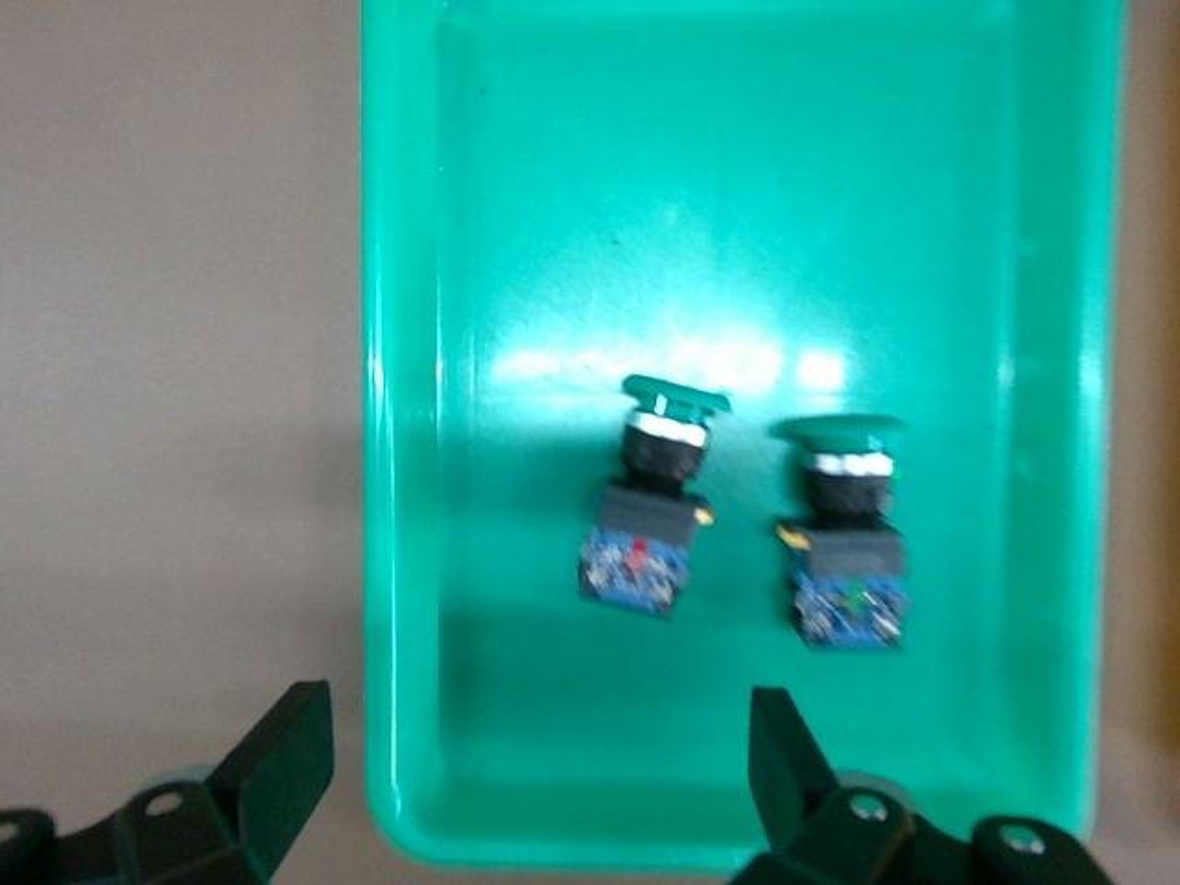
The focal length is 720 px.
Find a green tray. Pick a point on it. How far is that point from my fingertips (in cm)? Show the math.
Where the fingertips would meet: pixel (547, 705), depth ≈ 16.4 cm
Green tray: pixel (801, 207), depth ≈ 26.3 cm
Forward = object depth − fingertip depth = 26.3 − 16.4 = 9.9 cm
Right of the fingertips ≈ 8.7 cm
Down from the fingertips ≈ -14.8 cm
Straight-line distance = √(forward² + right² + down²) = √(9.9² + 8.7² + (-14.8)²) = 19.8 cm
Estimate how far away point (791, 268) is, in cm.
26.4
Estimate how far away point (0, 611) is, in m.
0.278
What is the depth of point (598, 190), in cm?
26.5
